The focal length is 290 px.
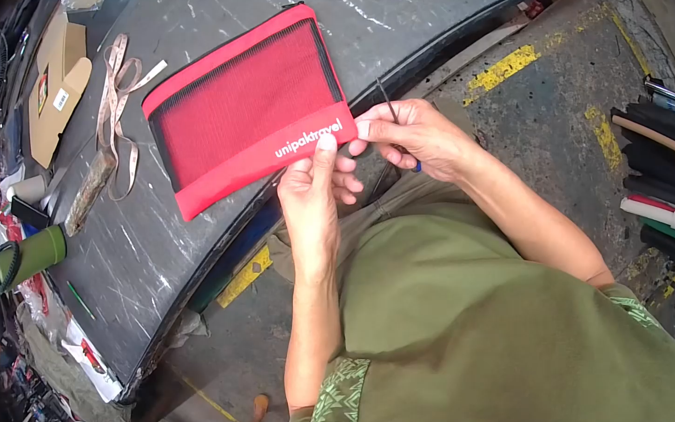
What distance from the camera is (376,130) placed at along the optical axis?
10.87 inches

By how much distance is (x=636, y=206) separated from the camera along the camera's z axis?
93.3cm

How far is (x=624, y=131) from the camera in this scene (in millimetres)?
854

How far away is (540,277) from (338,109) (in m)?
0.259

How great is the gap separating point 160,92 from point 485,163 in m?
0.391

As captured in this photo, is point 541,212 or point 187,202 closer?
point 541,212

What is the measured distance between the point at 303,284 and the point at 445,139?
0.212 metres

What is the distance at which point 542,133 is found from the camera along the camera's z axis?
0.992 metres

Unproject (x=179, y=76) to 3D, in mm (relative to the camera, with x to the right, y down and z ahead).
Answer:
(-195, -168, 283)

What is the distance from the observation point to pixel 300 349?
0.321 metres

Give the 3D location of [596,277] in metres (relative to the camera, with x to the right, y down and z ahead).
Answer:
(0.302, 0.067, 0.225)

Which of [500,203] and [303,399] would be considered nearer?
[500,203]

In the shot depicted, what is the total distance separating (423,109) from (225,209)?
267 mm

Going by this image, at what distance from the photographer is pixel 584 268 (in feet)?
0.779

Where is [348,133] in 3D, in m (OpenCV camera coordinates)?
(0.010, -0.078, 0.284)

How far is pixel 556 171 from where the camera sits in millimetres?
1020

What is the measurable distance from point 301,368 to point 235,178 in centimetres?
24.5

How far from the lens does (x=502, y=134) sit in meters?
1.041

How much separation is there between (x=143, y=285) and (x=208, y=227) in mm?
215

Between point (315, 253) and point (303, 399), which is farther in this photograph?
point (303, 399)

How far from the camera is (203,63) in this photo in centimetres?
27.8
